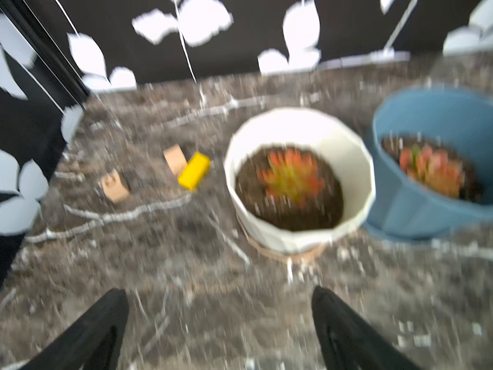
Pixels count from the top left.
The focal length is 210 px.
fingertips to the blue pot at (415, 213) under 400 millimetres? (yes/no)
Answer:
Yes
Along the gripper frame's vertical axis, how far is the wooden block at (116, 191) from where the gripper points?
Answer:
Down 82 millimetres
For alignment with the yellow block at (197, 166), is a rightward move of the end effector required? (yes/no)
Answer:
No
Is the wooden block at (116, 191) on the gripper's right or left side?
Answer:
left
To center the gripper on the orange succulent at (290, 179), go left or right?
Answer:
right
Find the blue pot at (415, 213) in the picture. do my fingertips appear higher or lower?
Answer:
Lower
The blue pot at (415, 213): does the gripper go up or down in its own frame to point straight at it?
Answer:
Down
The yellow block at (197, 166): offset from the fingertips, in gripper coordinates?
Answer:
Left 35 millimetres / down 52 millimetres / forward 260 millimetres
